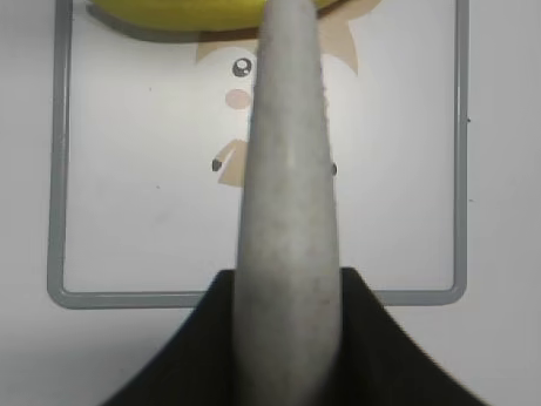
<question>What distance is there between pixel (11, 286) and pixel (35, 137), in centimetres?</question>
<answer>roughly 8 centimetres</answer>
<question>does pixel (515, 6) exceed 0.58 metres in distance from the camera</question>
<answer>nope</answer>
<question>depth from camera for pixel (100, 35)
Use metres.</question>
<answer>roughly 0.30 metres</answer>
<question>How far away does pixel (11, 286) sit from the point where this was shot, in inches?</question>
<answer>roughly 12 inches</answer>
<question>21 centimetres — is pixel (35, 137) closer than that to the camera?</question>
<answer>nope</answer>
